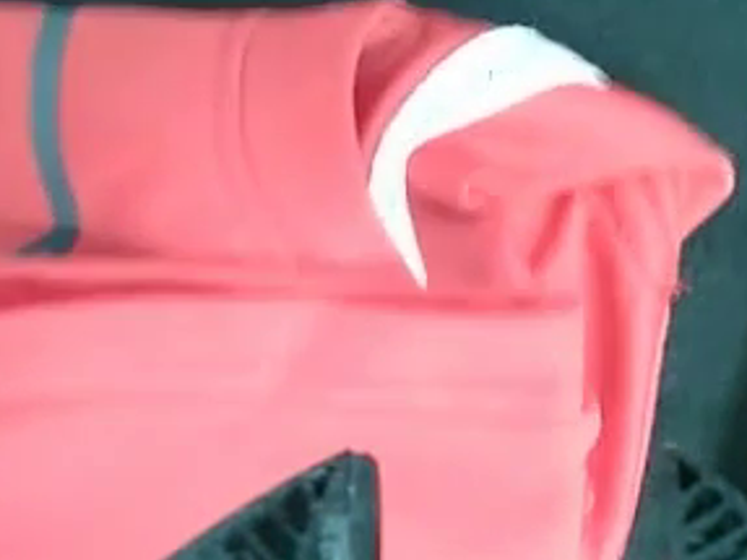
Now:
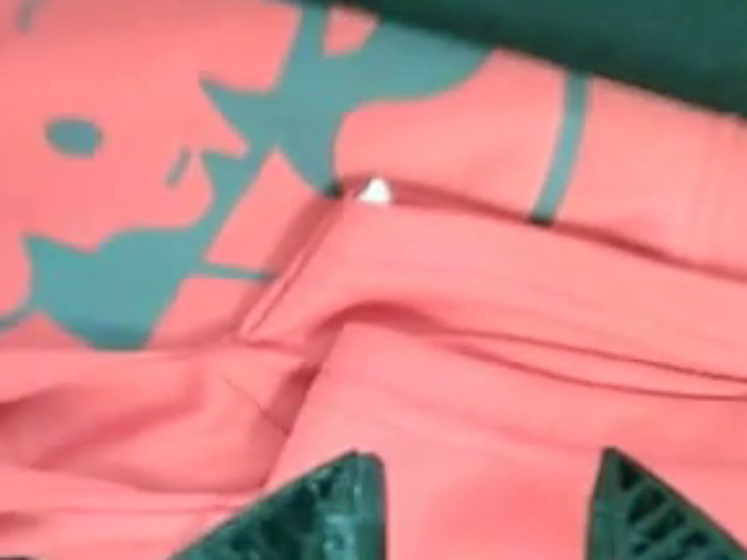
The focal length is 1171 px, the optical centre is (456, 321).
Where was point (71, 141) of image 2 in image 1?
out of view
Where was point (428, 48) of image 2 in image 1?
out of view
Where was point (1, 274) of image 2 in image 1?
out of view
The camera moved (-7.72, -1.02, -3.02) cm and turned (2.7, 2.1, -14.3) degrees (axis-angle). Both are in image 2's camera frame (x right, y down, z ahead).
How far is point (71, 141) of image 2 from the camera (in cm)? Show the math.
Match in image 1: out of view, so can't triangulate
Depth by eye ~ 20.7 cm
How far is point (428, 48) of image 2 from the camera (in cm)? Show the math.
Match in image 1: out of view, so can't triangulate
Depth by eye ~ 20.7 cm
